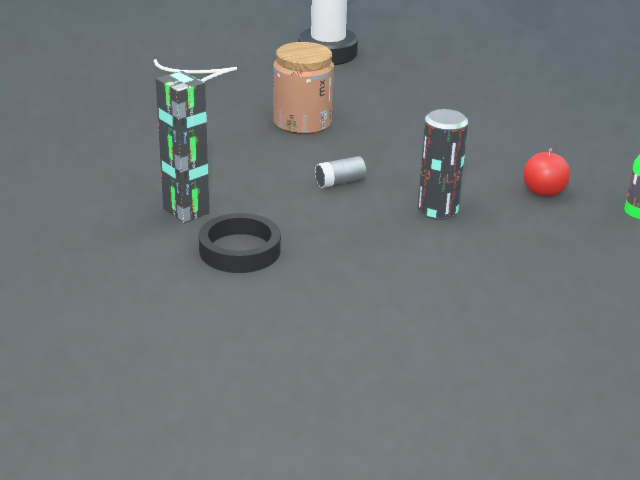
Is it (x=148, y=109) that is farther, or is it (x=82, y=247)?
(x=148, y=109)

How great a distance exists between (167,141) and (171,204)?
0.289ft

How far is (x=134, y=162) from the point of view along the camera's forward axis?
1.449m

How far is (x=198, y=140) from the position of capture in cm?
127.0

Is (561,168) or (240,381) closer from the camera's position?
(240,381)

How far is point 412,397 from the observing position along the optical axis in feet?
3.408

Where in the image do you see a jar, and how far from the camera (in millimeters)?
[303, 88], 1493 millimeters

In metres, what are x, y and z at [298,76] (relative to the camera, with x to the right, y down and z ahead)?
(-0.031, -0.233, 1.484)

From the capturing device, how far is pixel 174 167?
1283mm

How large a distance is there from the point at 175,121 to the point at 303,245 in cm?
21.5

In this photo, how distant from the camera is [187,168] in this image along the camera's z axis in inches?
50.27

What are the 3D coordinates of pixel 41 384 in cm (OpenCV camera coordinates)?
(-27.8, 14.4, 104.0)

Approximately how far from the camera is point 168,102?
1.242 metres

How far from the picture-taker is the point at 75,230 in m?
1.291

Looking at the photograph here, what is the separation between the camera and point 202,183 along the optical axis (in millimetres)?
1304

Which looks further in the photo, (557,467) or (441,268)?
(441,268)

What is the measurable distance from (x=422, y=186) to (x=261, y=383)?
1.297 ft

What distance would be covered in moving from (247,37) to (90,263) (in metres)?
0.762
